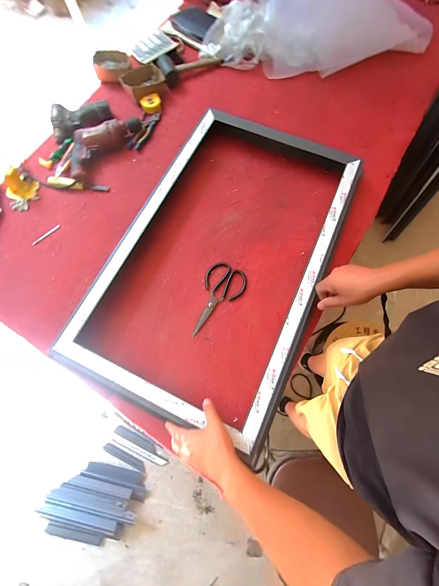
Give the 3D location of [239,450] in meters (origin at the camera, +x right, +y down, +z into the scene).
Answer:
(0.042, 0.337, 0.496)

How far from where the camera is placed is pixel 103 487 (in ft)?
3.76

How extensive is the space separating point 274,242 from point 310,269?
0.15 m

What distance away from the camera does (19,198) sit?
770 millimetres

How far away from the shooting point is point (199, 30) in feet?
3.47

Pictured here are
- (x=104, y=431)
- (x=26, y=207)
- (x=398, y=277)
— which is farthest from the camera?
(x=104, y=431)

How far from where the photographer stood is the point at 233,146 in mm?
793

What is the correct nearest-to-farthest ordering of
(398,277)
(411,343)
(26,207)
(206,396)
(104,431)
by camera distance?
(411,343)
(398,277)
(206,396)
(26,207)
(104,431)

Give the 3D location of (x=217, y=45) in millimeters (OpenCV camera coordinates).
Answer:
(-10, -1053, 989)

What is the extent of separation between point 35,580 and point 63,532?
0.24m

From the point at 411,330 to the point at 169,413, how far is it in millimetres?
472

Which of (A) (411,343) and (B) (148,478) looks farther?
(B) (148,478)

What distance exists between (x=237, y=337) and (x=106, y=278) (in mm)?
384

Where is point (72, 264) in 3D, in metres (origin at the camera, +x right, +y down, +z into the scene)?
(-0.443, -0.087, 0.700)

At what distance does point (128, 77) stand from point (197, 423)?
1.27 meters

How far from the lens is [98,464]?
121.3 cm

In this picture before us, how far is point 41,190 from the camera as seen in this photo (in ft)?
2.55

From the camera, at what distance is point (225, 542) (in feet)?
3.67

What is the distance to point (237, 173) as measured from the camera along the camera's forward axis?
781mm

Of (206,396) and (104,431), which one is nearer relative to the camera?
(206,396)

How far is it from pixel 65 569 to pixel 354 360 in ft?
5.43

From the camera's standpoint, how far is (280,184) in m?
0.76

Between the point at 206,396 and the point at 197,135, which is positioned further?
the point at 197,135
